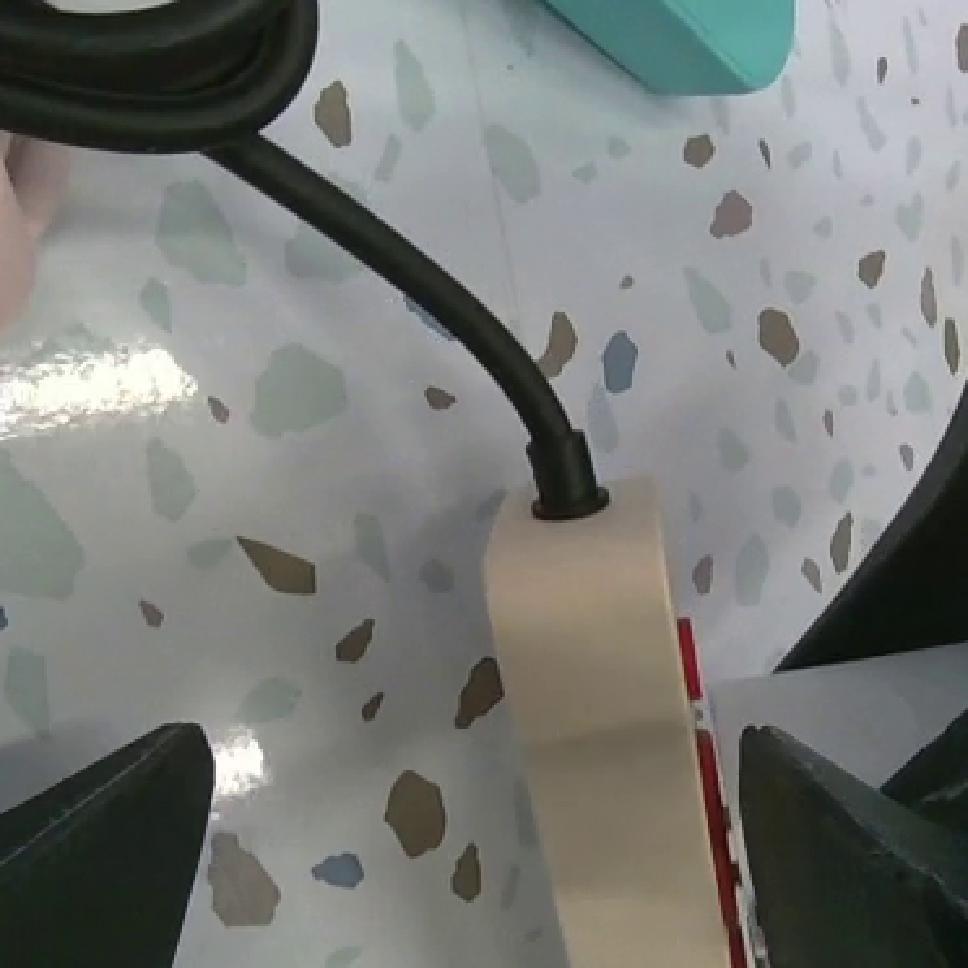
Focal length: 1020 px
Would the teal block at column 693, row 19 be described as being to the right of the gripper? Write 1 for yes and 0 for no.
1
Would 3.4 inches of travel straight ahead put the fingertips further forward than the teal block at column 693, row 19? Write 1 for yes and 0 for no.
0
